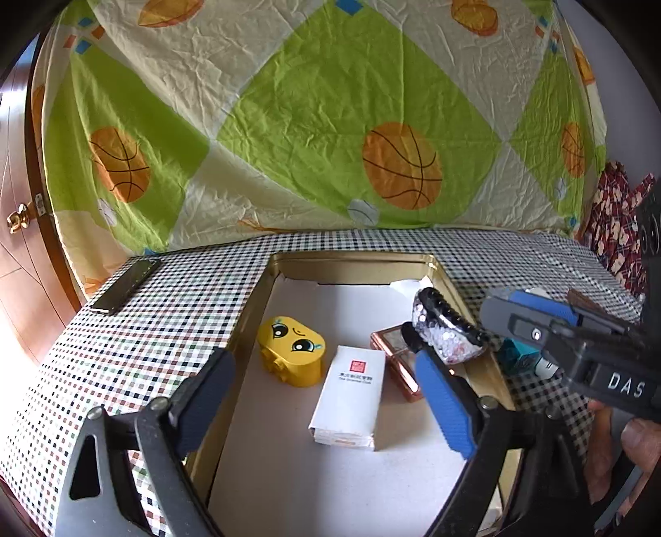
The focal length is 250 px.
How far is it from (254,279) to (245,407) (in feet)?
0.681

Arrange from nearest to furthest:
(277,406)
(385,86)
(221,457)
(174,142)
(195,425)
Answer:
(195,425) → (221,457) → (277,406) → (385,86) → (174,142)

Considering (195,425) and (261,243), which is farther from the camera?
(261,243)

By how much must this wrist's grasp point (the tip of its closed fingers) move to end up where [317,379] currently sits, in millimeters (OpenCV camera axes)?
(-4, 44, 64)

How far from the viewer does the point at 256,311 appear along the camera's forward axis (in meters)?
0.242

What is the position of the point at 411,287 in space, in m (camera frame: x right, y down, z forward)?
(0.109, 0.006, 0.300)

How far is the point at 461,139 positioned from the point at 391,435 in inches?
18.56

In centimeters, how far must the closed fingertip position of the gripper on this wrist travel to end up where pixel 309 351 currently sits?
6.0

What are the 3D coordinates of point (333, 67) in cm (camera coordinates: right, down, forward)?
(1.6, -32.8, 28.2)

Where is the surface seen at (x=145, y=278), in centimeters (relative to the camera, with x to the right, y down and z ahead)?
(-30.8, -0.7, 36.1)

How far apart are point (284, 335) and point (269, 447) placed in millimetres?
90

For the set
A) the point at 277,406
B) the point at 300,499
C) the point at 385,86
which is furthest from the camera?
the point at 385,86

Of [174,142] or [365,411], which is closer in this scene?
[365,411]

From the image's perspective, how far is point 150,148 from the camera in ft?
1.034

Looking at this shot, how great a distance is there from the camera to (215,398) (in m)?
0.084

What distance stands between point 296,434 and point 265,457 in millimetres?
28

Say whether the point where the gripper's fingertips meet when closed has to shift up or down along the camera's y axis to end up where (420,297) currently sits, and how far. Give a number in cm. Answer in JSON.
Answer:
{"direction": "up", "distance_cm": 2.3}

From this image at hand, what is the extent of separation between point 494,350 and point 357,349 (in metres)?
0.154

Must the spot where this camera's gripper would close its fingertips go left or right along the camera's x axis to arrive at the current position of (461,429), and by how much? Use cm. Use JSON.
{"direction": "right", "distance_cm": 4.5}

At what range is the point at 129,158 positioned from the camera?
31.0cm

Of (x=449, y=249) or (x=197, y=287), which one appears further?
(x=449, y=249)

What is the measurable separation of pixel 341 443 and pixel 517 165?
596 millimetres

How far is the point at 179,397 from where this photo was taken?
0.069m

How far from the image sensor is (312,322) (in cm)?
25.9

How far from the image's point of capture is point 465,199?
0.425 m

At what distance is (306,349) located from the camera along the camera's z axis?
18.9cm

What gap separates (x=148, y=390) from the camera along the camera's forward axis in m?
0.186
